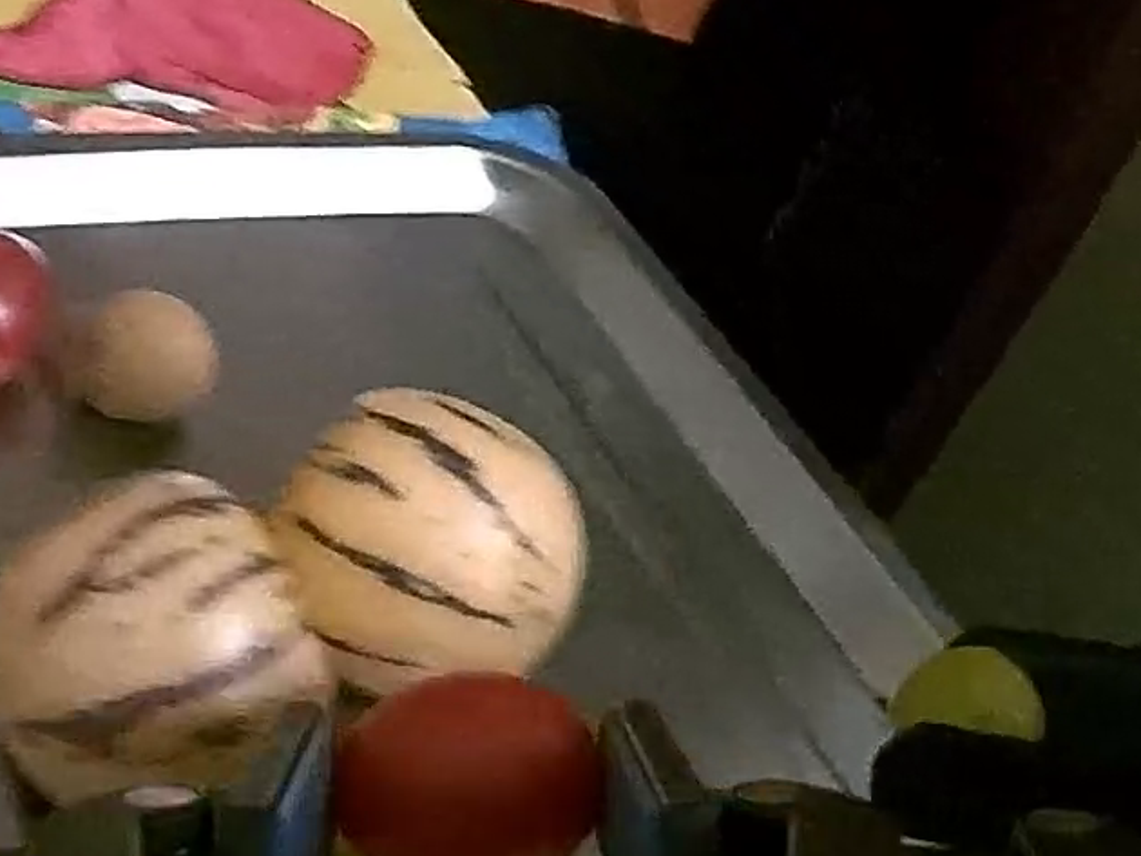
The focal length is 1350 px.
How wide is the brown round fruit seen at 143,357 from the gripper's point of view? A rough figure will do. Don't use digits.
Three centimetres
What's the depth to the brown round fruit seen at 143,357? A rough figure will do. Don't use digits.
Twenty-six centimetres
